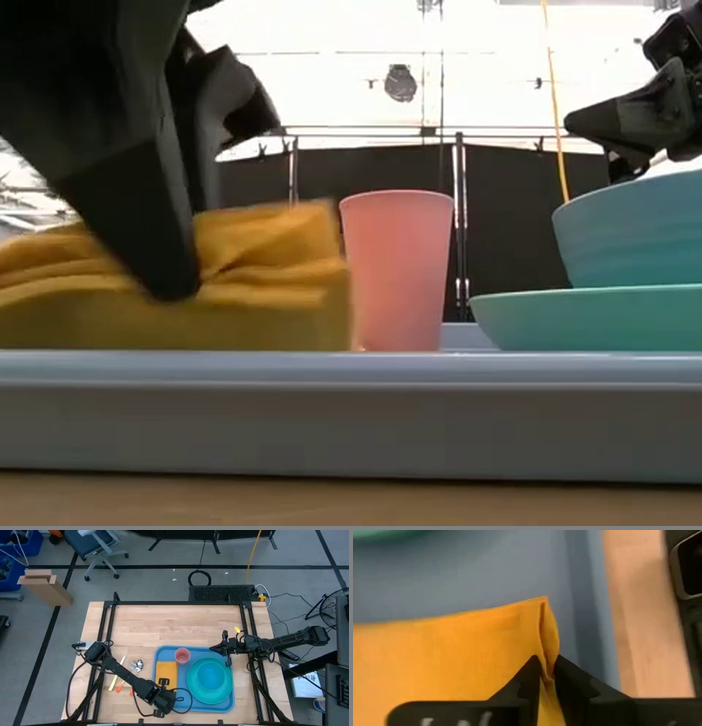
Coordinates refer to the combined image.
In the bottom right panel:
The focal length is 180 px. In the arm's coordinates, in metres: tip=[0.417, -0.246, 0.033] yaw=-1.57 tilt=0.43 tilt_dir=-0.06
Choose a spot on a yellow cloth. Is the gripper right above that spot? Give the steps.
Yellow cloth: at (545, 633)
Spot straight below the gripper: (545, 660)
Offset right in the picture ≈ 0.001 m
Offset up in the picture ≈ 0.017 m
Picture right, in the arm's axes = (cos(yaw), sin(yaw)) = (cos(-1.57), sin(-1.57)) = (0.001, -1.000)
Picture up, in the arm's axes = (-sin(yaw), cos(yaw)) = (1.000, 0.001)
Move = offset right · picture right + offset up · picture up = 0.001 · (0.001, -1.000) + 0.017 · (1.000, 0.001) = (0.017, -0.001) m
Target = tip + move = (0.417, -0.246) + (0.017, -0.001) = (0.434, -0.247) m
Distance to move = √(0.017² + (-0.001)²) = 0.017 m
Lined up (within 0.02 m)? 0.017 < 0.02, so yes
